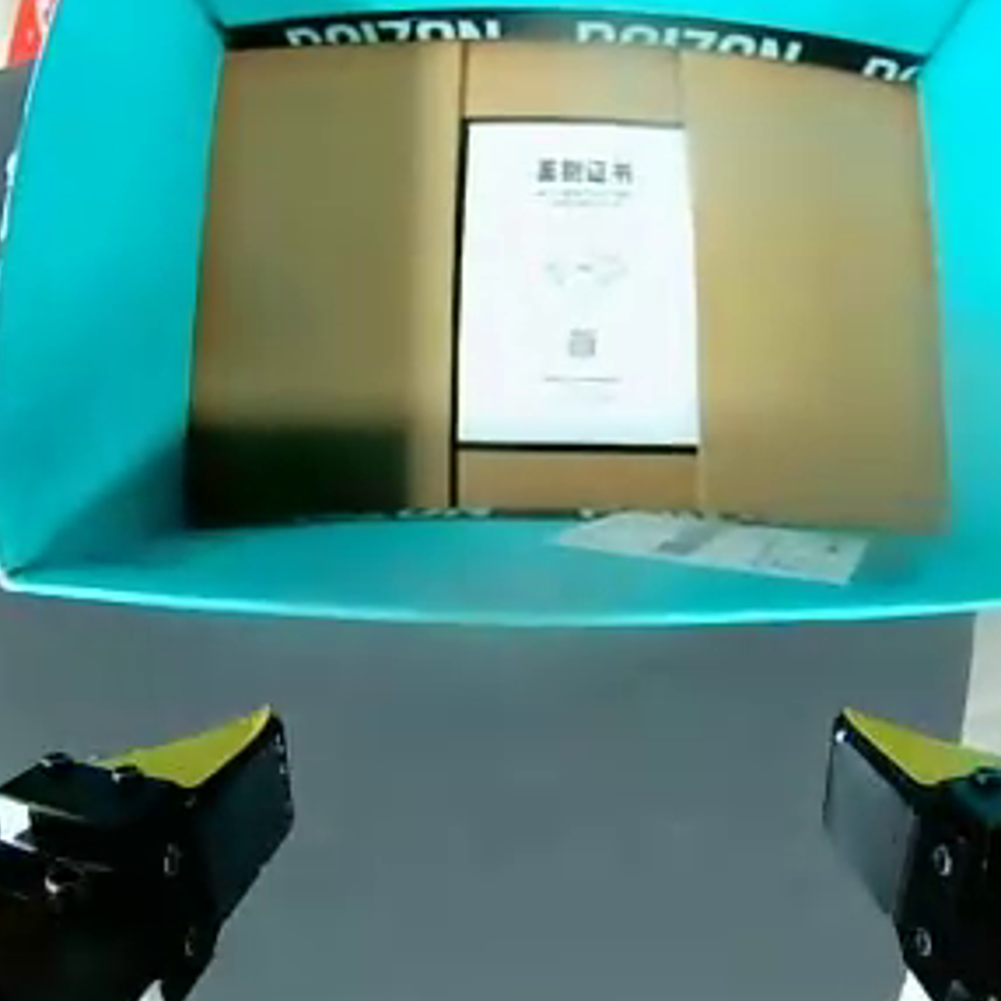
**Question:** what depth is the open teal shoebox at [110, 236] at
A rough figure will do.
**Answer:** roughly 25 cm

**Question:** Tell me the width of the white paper sheet at [568, 285] in the real world. A rough figure will do.
**Answer:** roughly 11 cm

